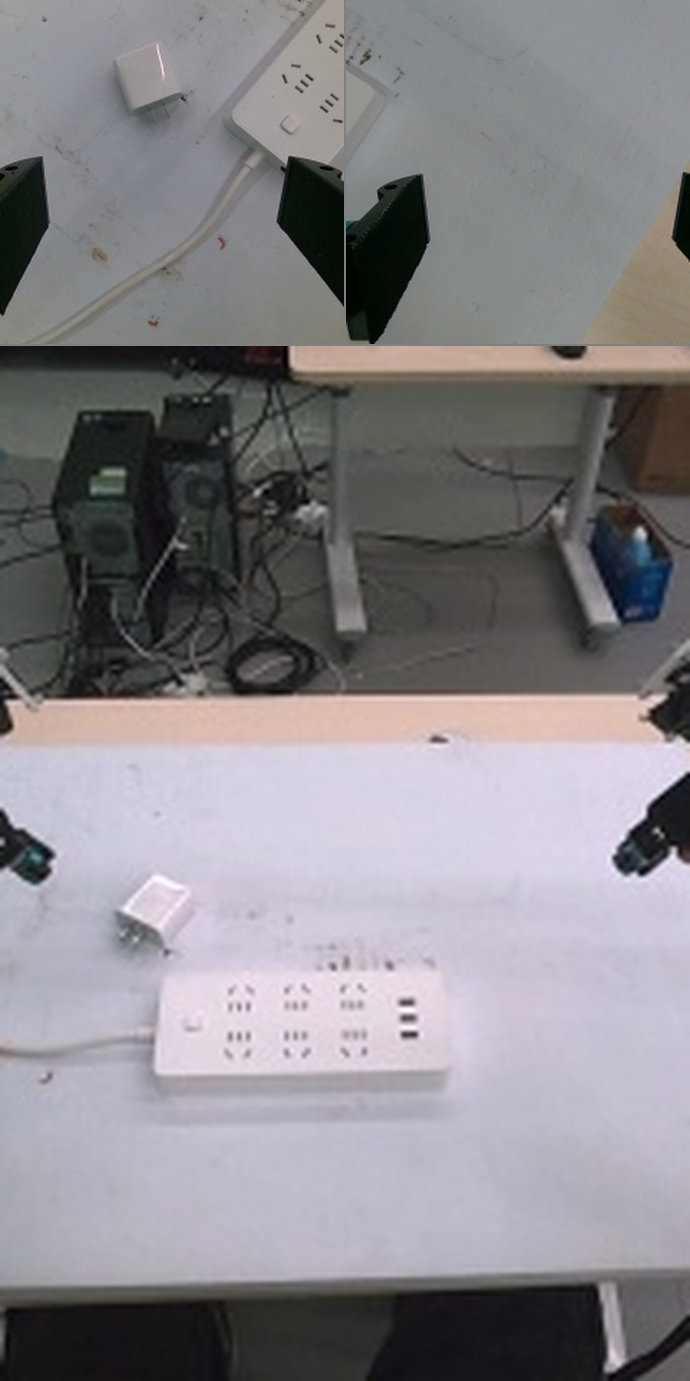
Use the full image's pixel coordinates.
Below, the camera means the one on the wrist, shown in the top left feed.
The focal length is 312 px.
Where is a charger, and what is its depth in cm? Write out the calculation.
Location: (149, 78)
Edges: (136, 49), (157, 105)
Size in the image = sqrt((157 - 136)**2 + (105 - 49)**2) = 60 px
Real size ~ 5.0 cm
Depth = focal length * real size / size in the image = 312 * 5.0 / 60 = 26.0 cm
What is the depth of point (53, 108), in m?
0.30
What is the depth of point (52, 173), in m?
0.29
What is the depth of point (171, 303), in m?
0.28
